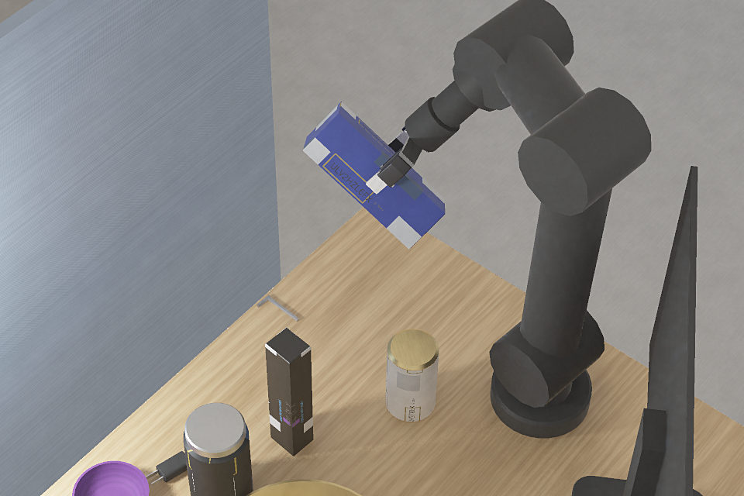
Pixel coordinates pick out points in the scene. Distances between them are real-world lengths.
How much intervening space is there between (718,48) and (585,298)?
5.837 feet

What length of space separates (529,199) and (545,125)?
1.522 meters

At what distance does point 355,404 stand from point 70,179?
0.477m

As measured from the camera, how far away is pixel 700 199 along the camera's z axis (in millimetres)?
3306

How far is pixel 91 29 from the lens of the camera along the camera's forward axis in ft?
6.600

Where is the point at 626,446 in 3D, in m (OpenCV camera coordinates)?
(0.331, 0.257, 2.126)

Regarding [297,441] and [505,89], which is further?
[297,441]

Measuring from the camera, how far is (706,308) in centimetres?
312.3

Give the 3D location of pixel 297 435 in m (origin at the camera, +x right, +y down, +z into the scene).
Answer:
(-0.094, 0.238, 2.083)

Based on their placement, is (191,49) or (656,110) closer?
(191,49)

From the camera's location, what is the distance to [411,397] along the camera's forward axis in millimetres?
2099

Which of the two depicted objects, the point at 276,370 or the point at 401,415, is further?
the point at 401,415

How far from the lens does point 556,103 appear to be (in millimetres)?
1827

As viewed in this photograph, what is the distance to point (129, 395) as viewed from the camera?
2545 mm

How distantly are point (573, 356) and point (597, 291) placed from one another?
1.108 m

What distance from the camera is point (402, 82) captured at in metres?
3.518

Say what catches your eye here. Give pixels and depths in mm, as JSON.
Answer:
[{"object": "hex key", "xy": [277, 305], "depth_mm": 2266}, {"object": "charger", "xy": [170, 468], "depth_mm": 2077}]

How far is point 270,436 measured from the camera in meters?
2.126
